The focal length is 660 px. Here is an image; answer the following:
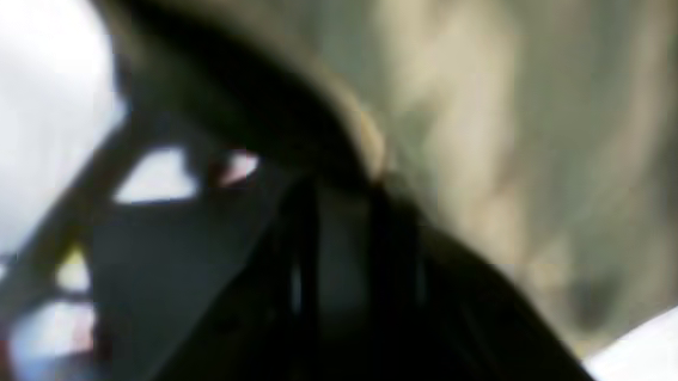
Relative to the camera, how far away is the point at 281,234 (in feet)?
0.313

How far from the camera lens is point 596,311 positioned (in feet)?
0.547

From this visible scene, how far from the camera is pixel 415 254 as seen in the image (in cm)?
9.0

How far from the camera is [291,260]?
9.2cm

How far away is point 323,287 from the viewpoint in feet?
0.308

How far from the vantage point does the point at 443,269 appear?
87 mm

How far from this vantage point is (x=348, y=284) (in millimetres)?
94
